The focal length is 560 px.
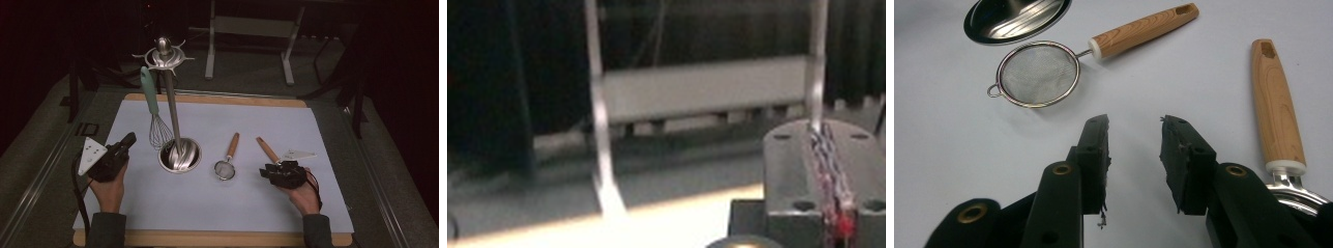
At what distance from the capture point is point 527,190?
1929 mm

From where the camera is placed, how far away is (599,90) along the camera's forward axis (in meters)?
1.712

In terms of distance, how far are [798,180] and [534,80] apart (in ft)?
6.796

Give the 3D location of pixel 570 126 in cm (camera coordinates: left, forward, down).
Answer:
(34.5, 217.5, 1.2)

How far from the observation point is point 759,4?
6.616 feet

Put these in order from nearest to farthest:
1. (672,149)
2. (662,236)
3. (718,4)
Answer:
(662,236) < (718,4) < (672,149)

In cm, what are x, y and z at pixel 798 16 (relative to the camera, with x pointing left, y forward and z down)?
(-50.0, 206.7, -40.6)

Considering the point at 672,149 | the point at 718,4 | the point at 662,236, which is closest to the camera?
the point at 662,236

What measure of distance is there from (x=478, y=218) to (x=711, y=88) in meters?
0.815

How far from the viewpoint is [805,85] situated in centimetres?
191.5

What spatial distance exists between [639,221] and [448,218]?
1.457 metres

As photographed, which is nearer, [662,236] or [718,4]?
[662,236]

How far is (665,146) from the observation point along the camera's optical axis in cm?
217.5

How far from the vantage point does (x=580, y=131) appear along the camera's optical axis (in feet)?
7.167

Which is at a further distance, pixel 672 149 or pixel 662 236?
pixel 672 149

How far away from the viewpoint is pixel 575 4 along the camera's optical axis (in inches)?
80.40

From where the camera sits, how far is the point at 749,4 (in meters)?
2.009

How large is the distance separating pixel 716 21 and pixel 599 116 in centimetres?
58.4

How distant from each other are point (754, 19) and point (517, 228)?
42.33 inches

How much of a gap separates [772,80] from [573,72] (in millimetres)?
731

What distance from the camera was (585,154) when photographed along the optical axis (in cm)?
214.5

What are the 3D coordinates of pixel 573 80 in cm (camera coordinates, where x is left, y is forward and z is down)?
(32.6, 212.4, -15.6)
